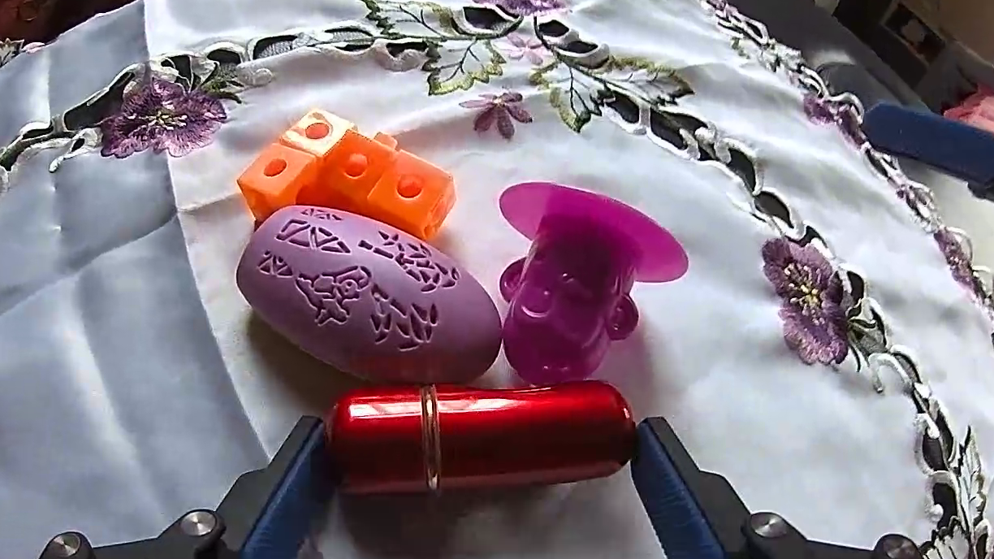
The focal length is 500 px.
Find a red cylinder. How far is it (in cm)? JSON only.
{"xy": [395, 439], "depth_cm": 10.3}
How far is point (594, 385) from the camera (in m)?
0.117
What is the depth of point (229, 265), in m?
0.143
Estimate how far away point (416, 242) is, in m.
0.134
